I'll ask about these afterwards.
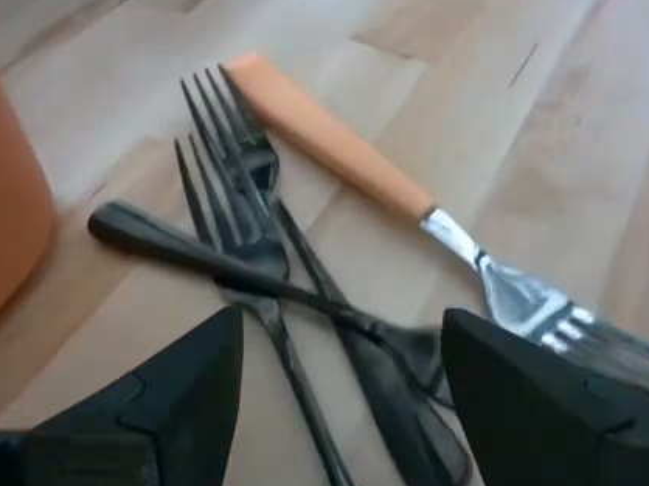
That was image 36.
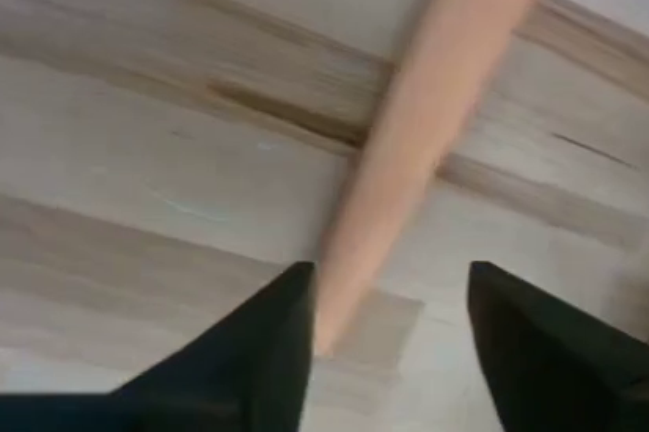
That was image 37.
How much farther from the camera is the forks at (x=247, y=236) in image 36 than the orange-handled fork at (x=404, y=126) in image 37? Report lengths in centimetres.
4.3 centimeters
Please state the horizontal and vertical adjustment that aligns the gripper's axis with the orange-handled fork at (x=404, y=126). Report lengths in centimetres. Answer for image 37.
0.2 centimeters to the right; 2.8 centimeters up
